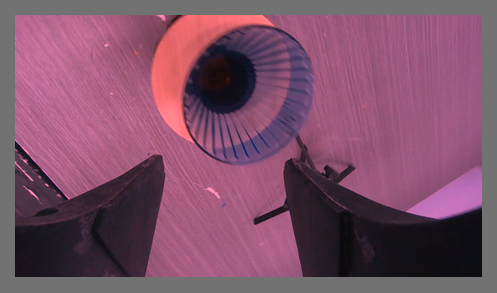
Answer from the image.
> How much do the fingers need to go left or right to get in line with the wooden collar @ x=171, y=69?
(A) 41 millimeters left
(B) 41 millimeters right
A
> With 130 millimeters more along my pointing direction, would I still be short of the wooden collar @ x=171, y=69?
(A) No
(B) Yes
A
